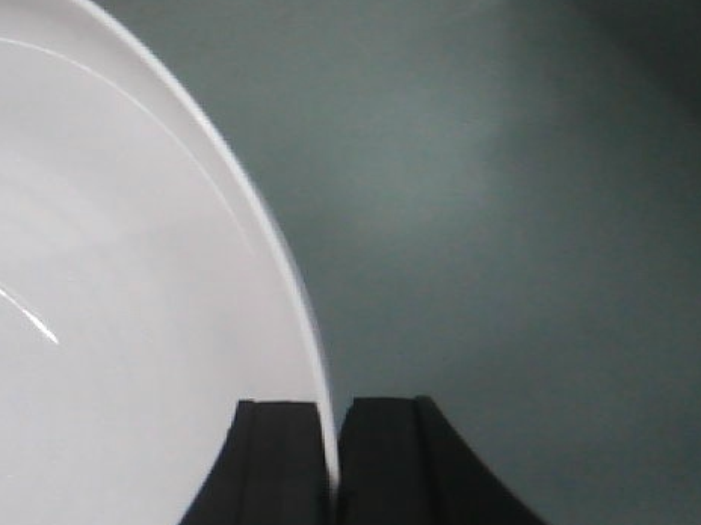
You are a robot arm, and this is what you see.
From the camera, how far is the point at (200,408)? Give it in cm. 14.9 cm.
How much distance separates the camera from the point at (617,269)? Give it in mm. 1328 mm.
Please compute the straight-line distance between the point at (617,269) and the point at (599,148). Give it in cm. 29.3 cm.
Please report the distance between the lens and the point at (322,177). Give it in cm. 156.7 cm.
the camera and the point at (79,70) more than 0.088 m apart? Yes.
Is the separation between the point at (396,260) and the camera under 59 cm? No.
